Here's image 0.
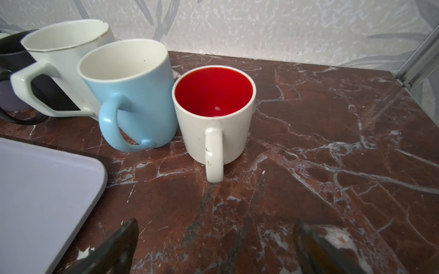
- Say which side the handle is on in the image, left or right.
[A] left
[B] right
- A
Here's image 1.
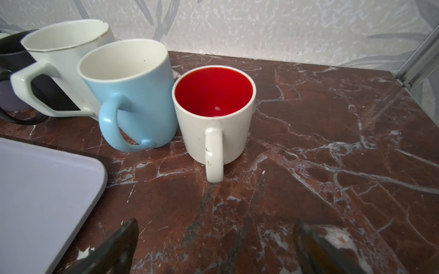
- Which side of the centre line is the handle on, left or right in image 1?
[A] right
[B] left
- B
